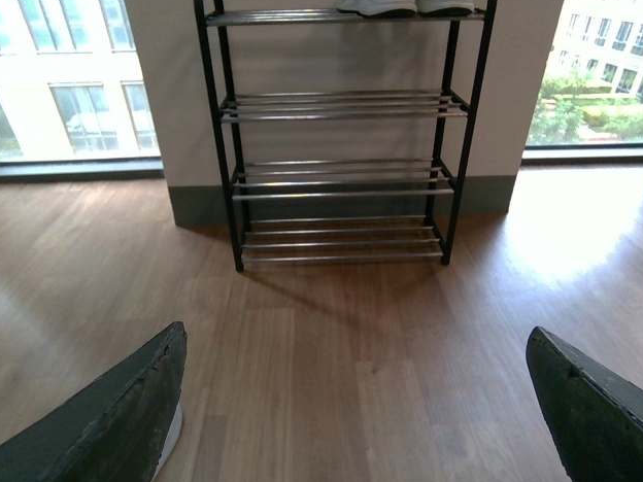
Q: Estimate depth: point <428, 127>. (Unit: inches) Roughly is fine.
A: About 41 in.
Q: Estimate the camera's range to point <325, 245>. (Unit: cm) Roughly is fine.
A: 105 cm.
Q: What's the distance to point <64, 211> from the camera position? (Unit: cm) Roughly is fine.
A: That's 123 cm.
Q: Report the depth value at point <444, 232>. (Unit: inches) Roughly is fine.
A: I'd say 44 in.
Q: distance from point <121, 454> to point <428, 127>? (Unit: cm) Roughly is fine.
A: It comes to 107 cm.
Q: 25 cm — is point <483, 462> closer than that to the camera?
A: no
